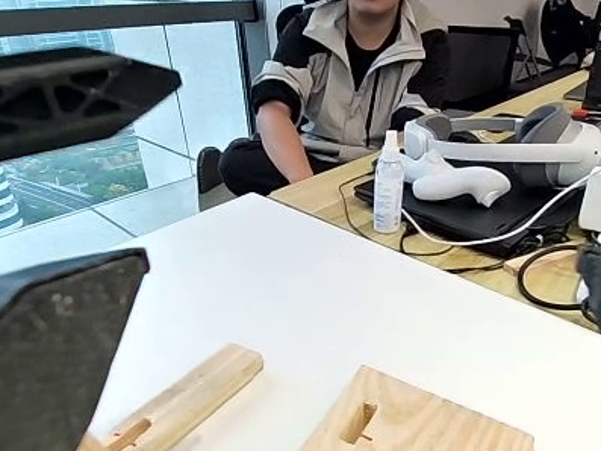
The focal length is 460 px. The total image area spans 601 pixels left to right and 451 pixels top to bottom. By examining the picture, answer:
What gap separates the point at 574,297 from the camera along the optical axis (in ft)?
1.523

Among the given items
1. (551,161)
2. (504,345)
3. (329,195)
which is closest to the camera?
(504,345)

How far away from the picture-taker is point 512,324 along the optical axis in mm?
431

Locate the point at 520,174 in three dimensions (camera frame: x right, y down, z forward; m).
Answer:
(0.319, -0.074, 0.636)

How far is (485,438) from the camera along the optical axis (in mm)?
299

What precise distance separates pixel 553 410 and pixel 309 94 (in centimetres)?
97.1

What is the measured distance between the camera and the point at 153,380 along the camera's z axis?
1.341 feet

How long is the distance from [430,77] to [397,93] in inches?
3.56

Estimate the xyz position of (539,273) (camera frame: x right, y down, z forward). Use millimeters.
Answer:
(281, 56, 510)

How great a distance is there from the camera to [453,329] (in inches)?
17.00

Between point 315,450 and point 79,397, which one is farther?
point 315,450

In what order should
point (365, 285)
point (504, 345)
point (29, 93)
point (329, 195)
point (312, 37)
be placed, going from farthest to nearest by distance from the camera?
point (312, 37)
point (329, 195)
point (365, 285)
point (504, 345)
point (29, 93)

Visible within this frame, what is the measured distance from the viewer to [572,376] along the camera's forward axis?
36.8 centimetres

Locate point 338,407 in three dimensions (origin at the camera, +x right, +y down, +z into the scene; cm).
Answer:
(2.8, 13.5, 33.7)

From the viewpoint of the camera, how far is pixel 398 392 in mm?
341

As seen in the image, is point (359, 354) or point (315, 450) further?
point (359, 354)

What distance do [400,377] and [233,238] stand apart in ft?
1.023

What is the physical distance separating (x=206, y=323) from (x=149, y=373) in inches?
2.85

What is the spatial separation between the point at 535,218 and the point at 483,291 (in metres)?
0.130

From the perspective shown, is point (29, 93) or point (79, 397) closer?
point (79, 397)

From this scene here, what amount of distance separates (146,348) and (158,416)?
10.2cm

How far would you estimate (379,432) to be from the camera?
1.023ft

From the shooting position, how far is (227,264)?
1.849ft
